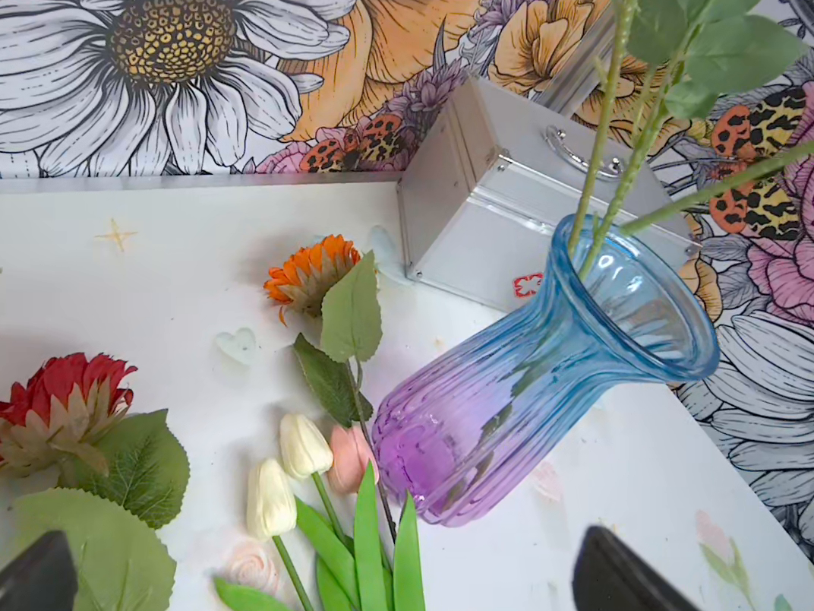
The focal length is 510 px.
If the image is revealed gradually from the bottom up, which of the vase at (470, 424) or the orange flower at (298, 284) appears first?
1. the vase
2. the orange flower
1
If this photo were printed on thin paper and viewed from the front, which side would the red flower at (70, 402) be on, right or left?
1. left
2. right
1
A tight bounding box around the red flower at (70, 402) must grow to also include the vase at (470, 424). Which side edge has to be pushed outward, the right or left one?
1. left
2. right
2
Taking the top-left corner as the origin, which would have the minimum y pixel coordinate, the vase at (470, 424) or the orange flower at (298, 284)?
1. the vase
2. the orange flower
2
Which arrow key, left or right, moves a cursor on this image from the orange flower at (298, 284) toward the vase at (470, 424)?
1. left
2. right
2
